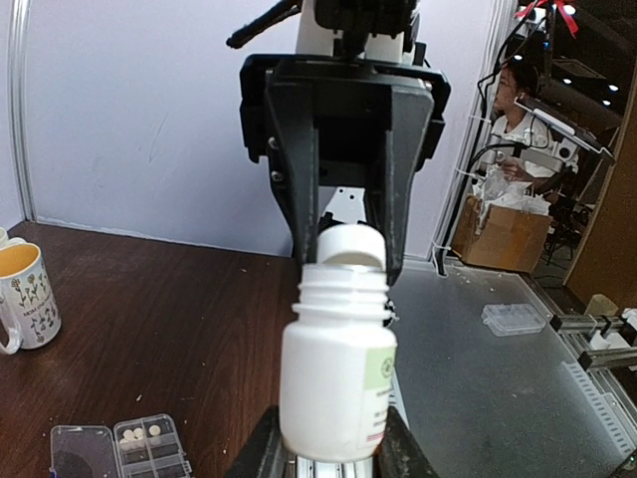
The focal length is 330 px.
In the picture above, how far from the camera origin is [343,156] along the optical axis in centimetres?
17.1

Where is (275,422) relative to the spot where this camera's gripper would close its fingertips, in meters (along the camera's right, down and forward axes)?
(-0.015, -0.006, -0.011)

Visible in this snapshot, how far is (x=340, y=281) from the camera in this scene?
0.074 meters

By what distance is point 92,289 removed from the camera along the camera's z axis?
1.481 ft

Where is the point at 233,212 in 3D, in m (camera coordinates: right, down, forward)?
(-0.194, -0.076, 0.671)

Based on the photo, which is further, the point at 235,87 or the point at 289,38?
the point at 235,87

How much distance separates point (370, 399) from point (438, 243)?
682 mm

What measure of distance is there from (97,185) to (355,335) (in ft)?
2.562

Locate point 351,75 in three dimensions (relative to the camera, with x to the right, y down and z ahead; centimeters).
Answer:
(1.0, -7.5, 13.1)

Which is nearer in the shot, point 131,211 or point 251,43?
point 251,43

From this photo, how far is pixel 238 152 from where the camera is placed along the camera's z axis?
61.6 cm

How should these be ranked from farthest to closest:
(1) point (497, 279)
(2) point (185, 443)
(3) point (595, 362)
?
(1) point (497, 279), (3) point (595, 362), (2) point (185, 443)

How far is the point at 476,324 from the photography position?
548mm

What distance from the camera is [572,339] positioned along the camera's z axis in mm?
532

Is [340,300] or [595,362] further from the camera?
[595,362]

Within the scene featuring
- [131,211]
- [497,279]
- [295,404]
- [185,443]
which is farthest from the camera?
[497,279]

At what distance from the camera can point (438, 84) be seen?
143mm

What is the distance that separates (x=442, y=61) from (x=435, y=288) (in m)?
0.443

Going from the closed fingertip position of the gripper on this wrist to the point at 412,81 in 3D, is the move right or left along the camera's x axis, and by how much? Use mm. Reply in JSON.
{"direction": "right", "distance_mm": 36}

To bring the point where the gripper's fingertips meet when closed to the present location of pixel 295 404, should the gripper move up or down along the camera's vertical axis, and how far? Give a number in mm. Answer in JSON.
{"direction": "up", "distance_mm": 17}

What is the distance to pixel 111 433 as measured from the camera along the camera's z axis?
0.258 meters

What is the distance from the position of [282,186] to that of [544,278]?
121.20 inches

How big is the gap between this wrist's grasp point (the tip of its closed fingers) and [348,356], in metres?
0.038

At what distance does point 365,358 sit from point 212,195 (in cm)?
64.5

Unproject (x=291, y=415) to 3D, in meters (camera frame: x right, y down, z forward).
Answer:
(-0.009, 0.040, 0.074)

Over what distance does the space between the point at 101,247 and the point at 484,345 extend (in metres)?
0.724

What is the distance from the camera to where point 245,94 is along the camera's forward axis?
0.475 ft
